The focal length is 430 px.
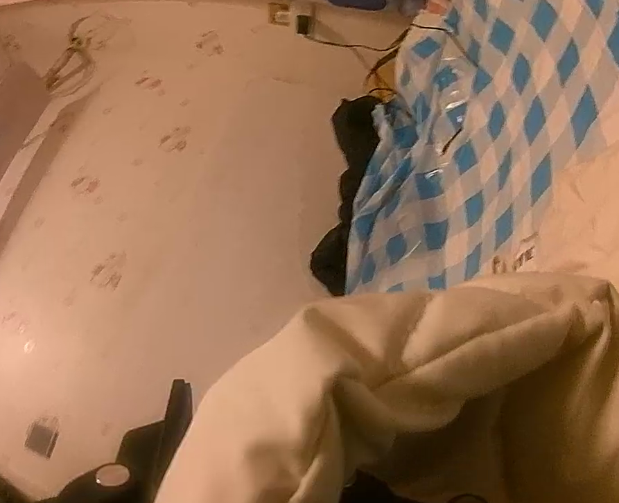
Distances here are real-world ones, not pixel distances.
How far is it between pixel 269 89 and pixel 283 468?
1585mm

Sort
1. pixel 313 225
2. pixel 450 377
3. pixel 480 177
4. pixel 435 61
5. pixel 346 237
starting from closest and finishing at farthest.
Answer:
pixel 450 377 → pixel 480 177 → pixel 435 61 → pixel 346 237 → pixel 313 225

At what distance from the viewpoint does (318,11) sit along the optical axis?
121.0 centimetres

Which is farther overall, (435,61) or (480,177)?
(435,61)

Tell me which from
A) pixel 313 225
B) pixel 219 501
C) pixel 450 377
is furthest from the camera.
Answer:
pixel 313 225

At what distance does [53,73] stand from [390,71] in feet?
4.54

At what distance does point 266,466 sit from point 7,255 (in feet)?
4.76

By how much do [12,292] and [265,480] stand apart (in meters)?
1.37

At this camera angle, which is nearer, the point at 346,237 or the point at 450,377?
the point at 450,377

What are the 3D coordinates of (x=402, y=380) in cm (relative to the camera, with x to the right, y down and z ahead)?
(1.9, 2.5, 8.1)

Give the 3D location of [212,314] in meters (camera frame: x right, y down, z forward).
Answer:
(-0.256, 0.166, 1.108)

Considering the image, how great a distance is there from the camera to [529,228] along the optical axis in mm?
470

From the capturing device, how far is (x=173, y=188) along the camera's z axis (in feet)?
4.23

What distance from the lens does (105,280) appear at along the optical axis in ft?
3.71

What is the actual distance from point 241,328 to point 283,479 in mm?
1057

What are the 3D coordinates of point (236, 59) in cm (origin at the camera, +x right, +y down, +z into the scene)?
(-24.7, -73.7, 150.0)

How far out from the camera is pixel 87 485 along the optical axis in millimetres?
71

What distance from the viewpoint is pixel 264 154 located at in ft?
4.47

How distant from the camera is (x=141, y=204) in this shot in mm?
1259

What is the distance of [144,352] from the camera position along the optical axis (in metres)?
1.05

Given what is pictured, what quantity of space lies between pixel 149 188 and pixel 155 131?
0.830 feet

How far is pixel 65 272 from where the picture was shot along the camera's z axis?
44.64 inches

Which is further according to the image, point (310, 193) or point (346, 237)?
point (310, 193)
